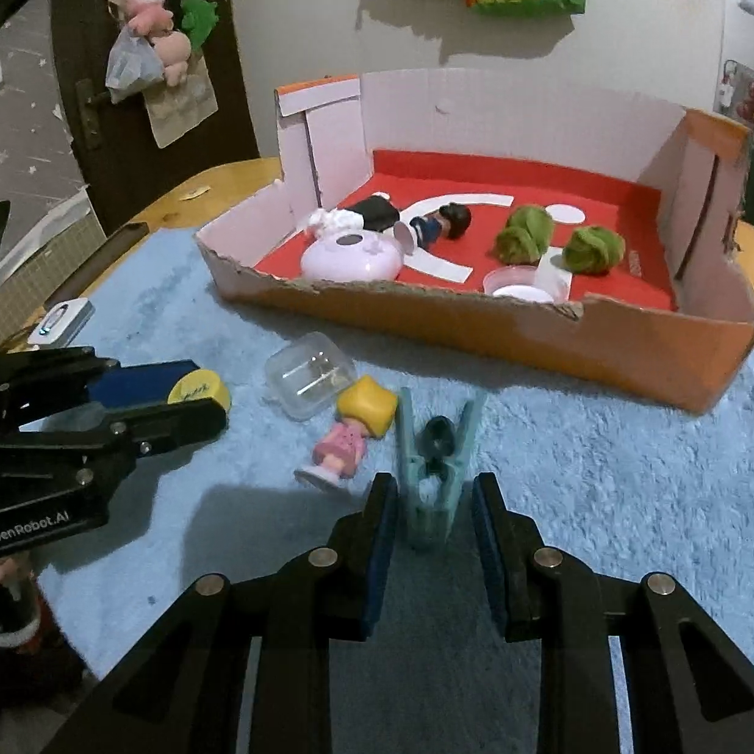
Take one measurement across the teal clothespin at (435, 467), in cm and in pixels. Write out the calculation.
True size ≈ 4.6 cm
Edge pixels: (429, 548), (439, 416)
Size in pixels = √((439 − 429)² + (548 − 416)²) = 132 px
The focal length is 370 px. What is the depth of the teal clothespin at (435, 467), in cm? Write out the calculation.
Distance = focal length × true size / size in pixels = 370 × 4.6 / 132 = 12.9 cm
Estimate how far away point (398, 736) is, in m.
0.082
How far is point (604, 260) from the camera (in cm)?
17.0
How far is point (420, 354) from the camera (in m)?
0.157
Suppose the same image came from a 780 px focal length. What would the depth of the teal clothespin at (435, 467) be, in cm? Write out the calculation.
Distance = focal length × true size / size in pixels = 780 × 4.6 / 132 = 27.2 cm
